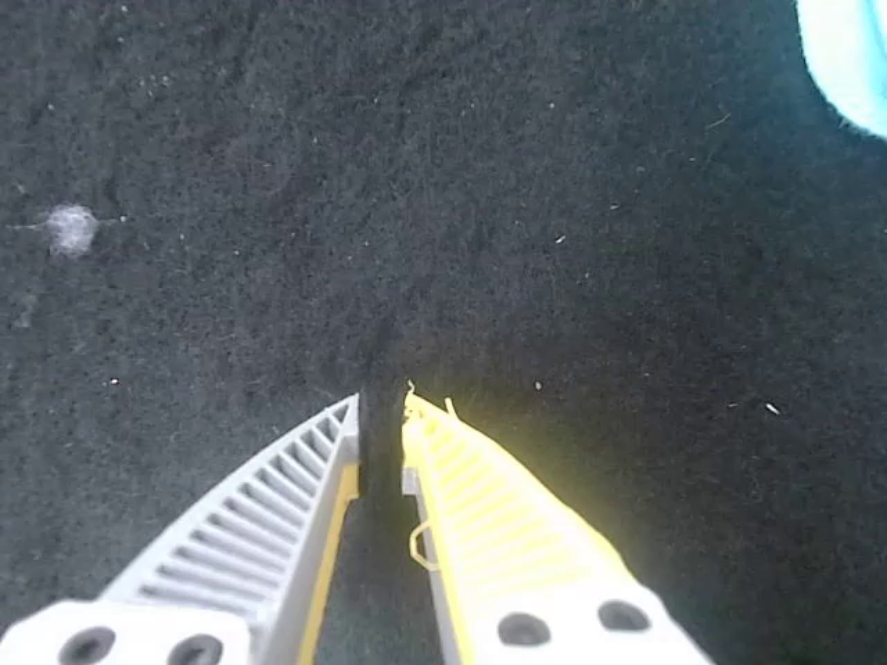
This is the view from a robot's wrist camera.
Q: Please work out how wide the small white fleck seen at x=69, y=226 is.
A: Probably around 1.1 cm.
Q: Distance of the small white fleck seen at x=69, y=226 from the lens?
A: Approximately 14.1 cm.
